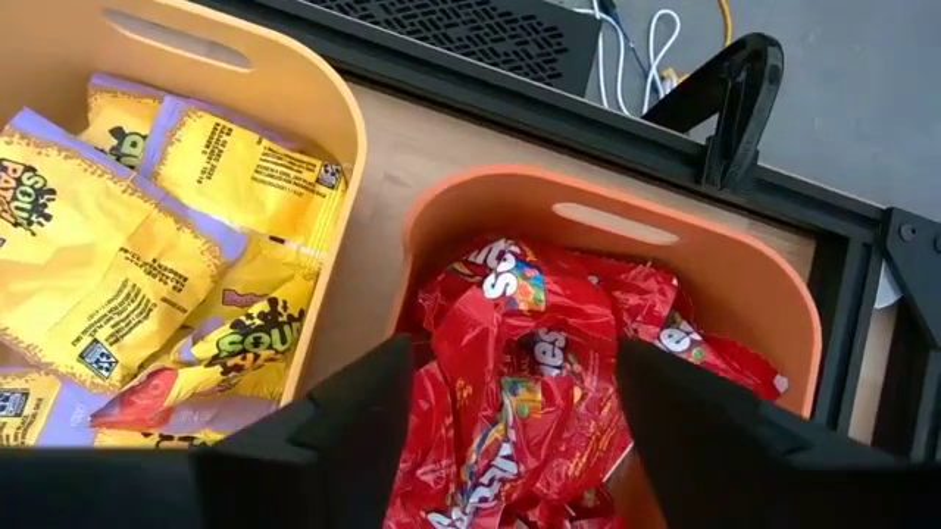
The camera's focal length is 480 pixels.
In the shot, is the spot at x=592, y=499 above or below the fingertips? below
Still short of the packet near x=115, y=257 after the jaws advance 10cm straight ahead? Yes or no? no
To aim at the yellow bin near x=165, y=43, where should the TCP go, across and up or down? 11.4cm to the left, then 7.0cm up
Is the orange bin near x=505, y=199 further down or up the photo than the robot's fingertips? up
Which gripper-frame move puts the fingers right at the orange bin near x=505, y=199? 0.1cm to the left, then 1.9cm up, then 6.8cm forward
